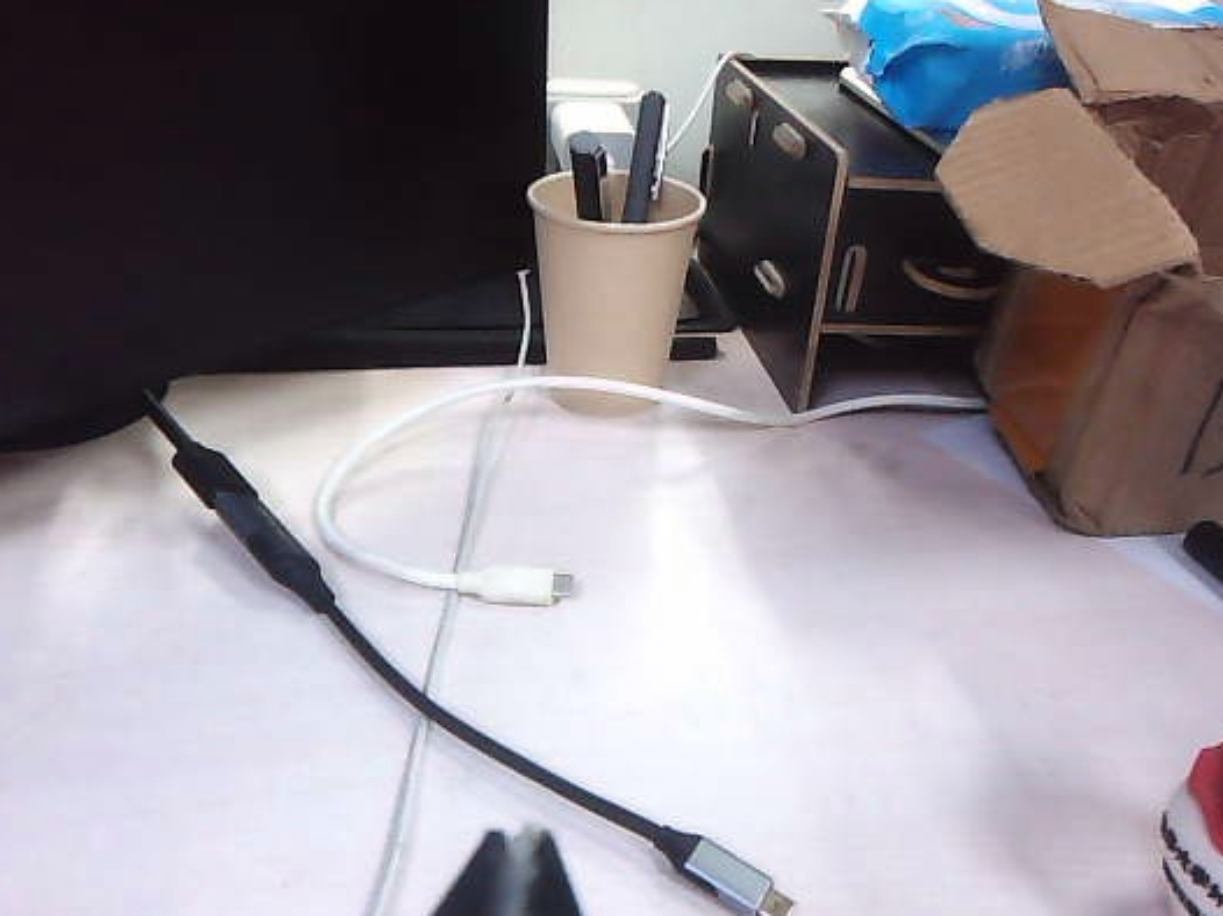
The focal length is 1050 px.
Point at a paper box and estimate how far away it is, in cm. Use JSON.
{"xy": [1168, 349], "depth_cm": 35.5}
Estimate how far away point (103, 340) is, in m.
0.354
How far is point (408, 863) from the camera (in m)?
0.267
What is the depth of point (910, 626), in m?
0.358
